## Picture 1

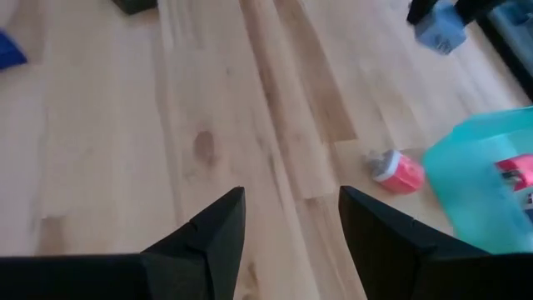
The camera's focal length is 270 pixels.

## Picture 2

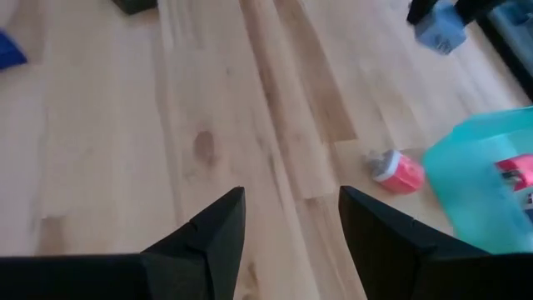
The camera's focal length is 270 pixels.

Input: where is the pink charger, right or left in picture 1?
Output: right
